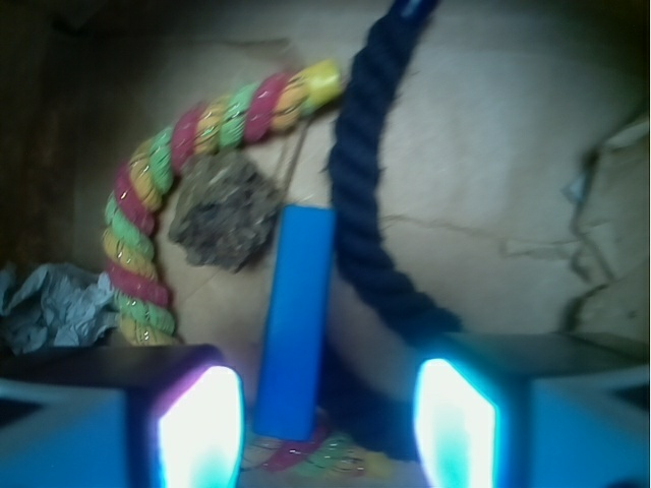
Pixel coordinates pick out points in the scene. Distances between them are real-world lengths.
Next, the distance between the point at (607, 99) and the point at (594, 221). Answer: 4.3 cm
Report the depth value at the point at (488, 293). Answer: 11.7 cm
quick q: the point at (607, 99) farther from cam than the point at (26, 260)? Yes or no? Answer: no
Work out how far the point at (488, 293) is from the point at (188, 149). Answer: 11.6 cm
